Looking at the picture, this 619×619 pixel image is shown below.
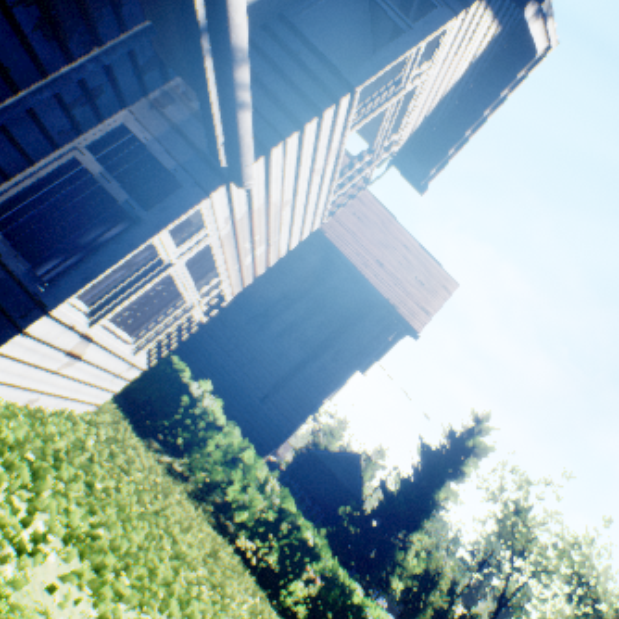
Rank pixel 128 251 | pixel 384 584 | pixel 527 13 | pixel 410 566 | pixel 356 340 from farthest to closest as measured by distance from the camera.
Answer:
1. pixel 410 566
2. pixel 384 584
3. pixel 356 340
4. pixel 527 13
5. pixel 128 251

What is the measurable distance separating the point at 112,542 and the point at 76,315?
2196 mm

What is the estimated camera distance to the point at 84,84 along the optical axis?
517 centimetres

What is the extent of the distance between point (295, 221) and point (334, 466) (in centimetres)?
3873

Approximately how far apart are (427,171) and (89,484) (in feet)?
23.5

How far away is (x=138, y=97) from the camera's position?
5800mm

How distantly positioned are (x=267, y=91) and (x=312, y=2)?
1260mm

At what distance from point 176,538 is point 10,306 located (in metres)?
4.49

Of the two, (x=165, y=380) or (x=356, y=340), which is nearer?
(x=165, y=380)

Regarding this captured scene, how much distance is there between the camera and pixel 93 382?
318 inches

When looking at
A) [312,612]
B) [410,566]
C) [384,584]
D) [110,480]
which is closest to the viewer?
[110,480]

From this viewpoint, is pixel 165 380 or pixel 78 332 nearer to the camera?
pixel 78 332

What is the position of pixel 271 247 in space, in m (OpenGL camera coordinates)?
(-0.49, 0.95, -8.90)

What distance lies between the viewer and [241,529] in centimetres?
1401

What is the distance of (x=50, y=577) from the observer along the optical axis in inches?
189

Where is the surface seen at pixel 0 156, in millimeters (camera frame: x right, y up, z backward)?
(-2434, 1280, -5283)

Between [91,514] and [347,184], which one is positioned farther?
[347,184]

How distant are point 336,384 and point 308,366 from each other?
1.01 meters

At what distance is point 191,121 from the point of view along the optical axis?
19.2 ft

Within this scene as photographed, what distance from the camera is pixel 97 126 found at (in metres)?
5.78

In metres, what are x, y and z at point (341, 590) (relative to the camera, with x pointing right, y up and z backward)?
(0.84, -5.96, -13.44)

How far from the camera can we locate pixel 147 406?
46.4 ft

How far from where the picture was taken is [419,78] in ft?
23.7
